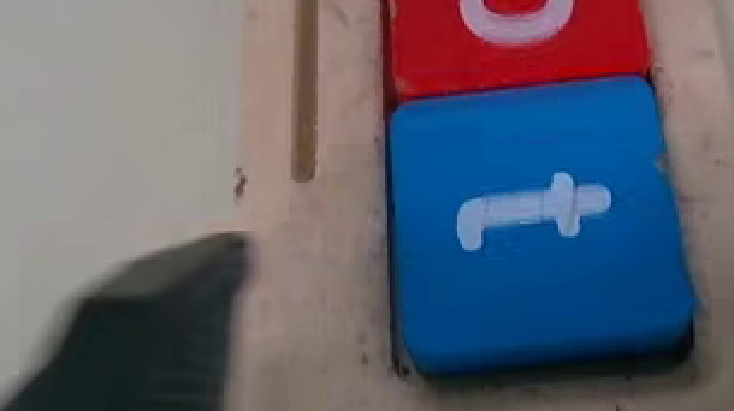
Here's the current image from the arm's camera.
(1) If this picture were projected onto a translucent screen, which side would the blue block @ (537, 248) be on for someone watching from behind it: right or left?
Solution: left
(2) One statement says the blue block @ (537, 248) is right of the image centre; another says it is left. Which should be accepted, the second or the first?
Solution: the first
